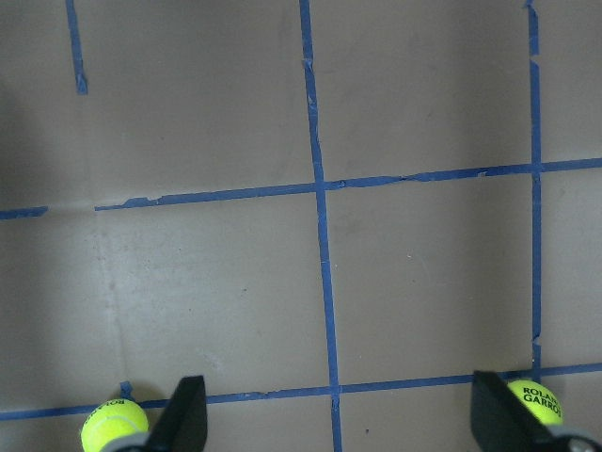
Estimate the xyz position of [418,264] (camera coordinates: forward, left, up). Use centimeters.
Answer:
(49.0, -12.6, -4.6)

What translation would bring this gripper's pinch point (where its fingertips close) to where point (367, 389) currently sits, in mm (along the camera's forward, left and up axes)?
(353, -61, -136)

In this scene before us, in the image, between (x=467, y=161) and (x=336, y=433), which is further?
(x=336, y=433)

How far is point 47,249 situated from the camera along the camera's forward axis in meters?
0.485

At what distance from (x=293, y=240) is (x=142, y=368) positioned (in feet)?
0.764

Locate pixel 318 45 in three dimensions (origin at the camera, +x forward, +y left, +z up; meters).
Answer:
(0.455, -0.012, 0.186)

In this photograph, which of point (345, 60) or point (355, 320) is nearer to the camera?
point (345, 60)

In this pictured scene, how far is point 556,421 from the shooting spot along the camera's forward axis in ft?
1.469

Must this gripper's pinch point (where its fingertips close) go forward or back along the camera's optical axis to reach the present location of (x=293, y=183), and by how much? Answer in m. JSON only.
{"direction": "forward", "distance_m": 0.316}

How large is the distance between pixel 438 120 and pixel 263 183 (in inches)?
7.90

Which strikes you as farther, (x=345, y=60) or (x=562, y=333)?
(x=562, y=333)

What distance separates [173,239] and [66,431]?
10.74 inches

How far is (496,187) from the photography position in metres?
0.478

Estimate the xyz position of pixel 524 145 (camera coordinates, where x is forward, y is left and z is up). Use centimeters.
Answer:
(47.1, -23.6, 8.4)

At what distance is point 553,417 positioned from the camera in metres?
0.447

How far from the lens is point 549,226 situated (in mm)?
485

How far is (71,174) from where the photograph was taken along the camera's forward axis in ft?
1.553

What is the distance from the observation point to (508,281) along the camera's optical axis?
494 millimetres

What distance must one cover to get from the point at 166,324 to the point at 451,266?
0.332 metres

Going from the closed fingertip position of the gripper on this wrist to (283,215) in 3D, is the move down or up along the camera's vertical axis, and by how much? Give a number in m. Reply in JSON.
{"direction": "up", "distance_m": 0.069}

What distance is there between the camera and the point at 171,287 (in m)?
0.493

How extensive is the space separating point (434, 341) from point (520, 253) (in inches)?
5.49

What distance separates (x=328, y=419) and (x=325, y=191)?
0.271 metres

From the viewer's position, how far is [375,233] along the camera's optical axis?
485 millimetres

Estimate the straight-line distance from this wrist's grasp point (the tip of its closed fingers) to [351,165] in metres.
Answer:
0.339
